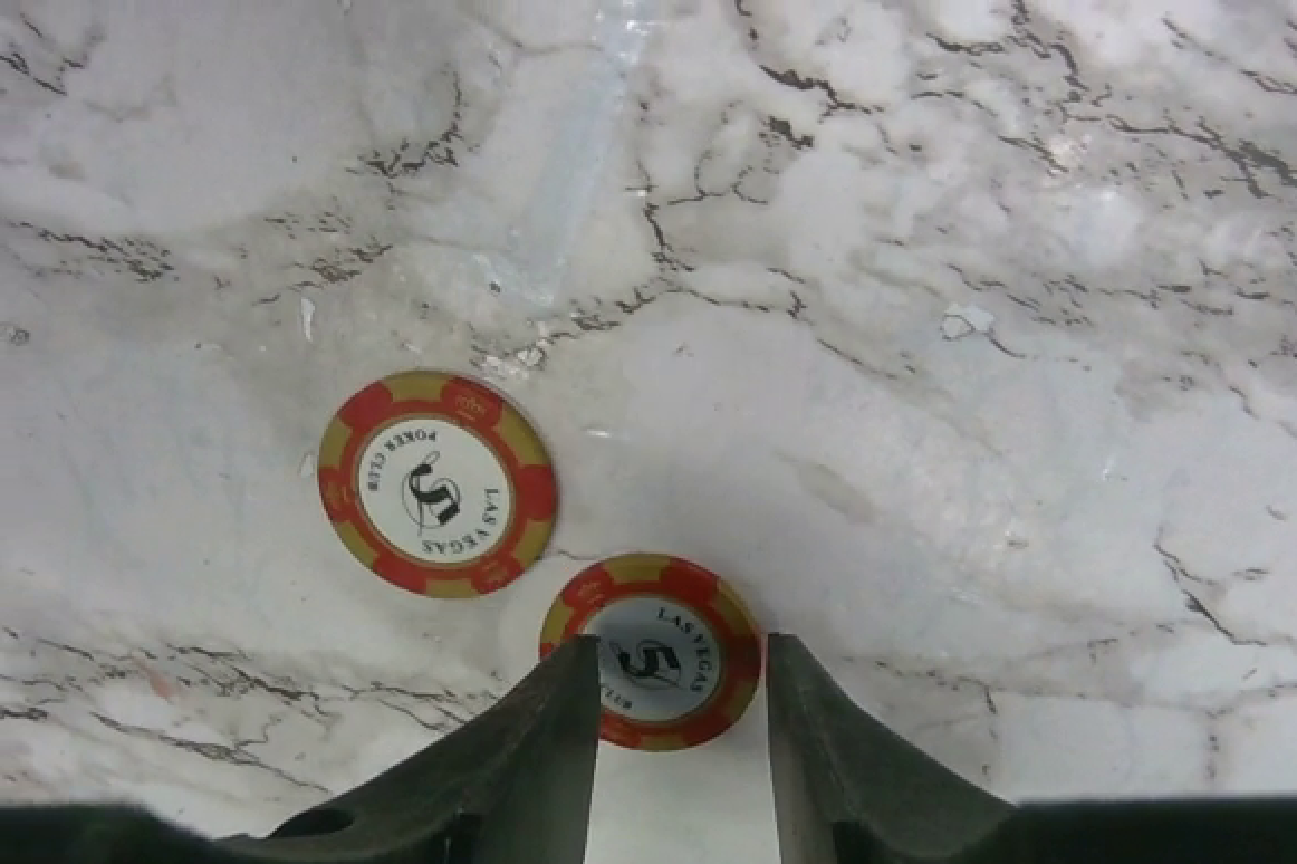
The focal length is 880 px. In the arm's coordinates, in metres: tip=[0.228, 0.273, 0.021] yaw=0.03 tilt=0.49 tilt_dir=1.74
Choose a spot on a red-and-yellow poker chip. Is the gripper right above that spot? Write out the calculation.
Red-and-yellow poker chip: at (436, 474)
Spot straight below the gripper: (686, 639)
Gap right in the picture ≈ -0.041 m
Gap up in the picture ≈ 0.029 m
Picture right, in the arm's axes = (cos(yaw), sin(yaw)) = (cos(0.03), sin(0.03)) = (1.000, 0.030)
Picture up, in the arm's axes = (-sin(yaw), cos(yaw)) = (-0.030, 1.000)
Move = gap right * picture right + gap up * picture up = -0.041 * (1.000, 0.030) + 0.029 * (-0.030, 1.000) = (-0.042, 0.028) m
Goal = tip + move = (0.228, 0.273) + (-0.042, 0.028) = (0.186, 0.301) m
Length of the move = sqrt((-0.042)^2 + 0.028^2) = 0.050 m
Lined up (within 0.02 m)? 0.050 >= 0.02, so no
